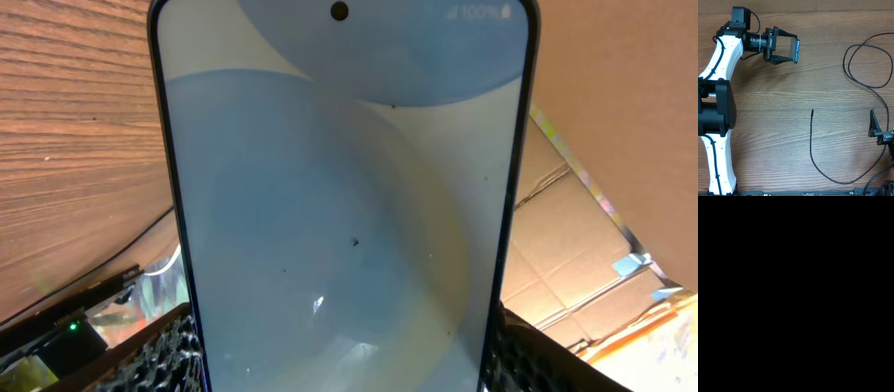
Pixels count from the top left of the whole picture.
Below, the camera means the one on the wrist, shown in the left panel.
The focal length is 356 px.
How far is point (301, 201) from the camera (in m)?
0.076
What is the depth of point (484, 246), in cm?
7.7
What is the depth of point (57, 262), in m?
0.352
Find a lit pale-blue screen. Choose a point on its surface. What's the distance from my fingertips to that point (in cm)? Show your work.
Where the fingertips would meet: pixel (346, 321), depth ≈ 9.5 cm
Lit pale-blue screen: pixel (344, 207), depth ≈ 7.7 cm
Forward = object depth - fingertip depth = 7.7 - 9.5 = -1.8 cm
Right of the fingertips ≈ 0.0 cm
Down from the fingertips ≈ -3.1 cm
Distance = √(forward² + right² + down²) = √((-1.8)² + 0.0² + (-3.1)²) = 3.6 cm
